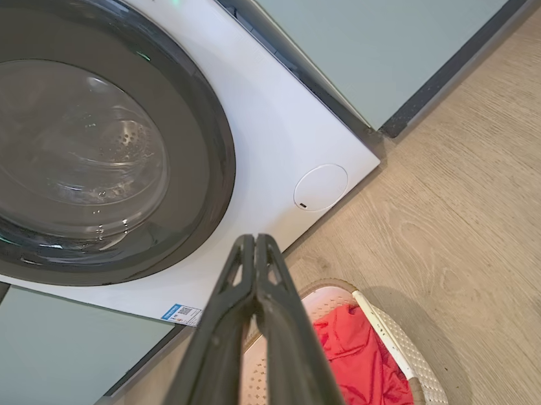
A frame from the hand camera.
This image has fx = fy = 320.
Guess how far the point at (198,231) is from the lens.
563 mm
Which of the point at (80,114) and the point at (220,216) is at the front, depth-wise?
the point at (80,114)
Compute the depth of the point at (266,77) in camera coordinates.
464 mm
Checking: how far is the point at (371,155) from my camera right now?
615 mm
